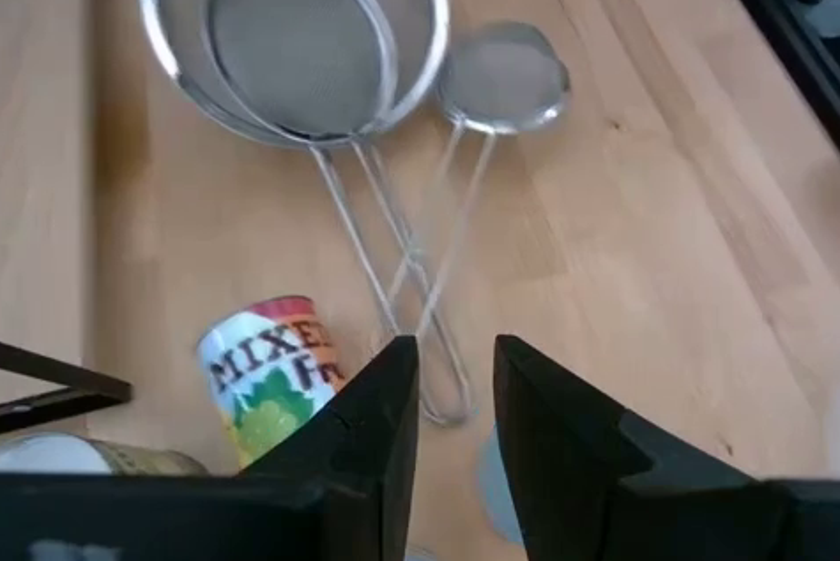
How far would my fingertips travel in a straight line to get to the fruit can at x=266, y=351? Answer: 17 cm
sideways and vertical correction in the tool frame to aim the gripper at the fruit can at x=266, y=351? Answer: left: 7 cm, down: 7 cm
